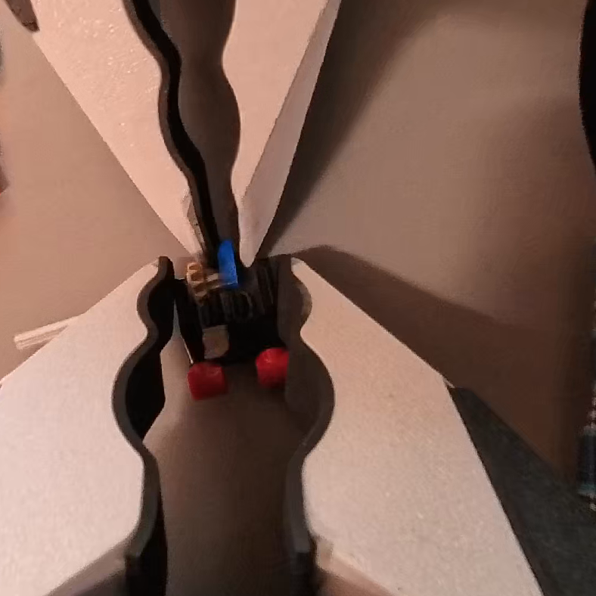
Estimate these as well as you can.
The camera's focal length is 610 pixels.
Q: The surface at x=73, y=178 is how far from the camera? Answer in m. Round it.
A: It's 0.17 m away.
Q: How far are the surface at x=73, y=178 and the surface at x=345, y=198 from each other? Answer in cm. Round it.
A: Looks like 8 cm.
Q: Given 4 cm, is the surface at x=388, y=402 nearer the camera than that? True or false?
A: False
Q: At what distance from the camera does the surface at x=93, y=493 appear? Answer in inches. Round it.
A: I'd estimate 3 in.
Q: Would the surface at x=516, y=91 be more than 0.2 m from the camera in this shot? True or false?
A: False
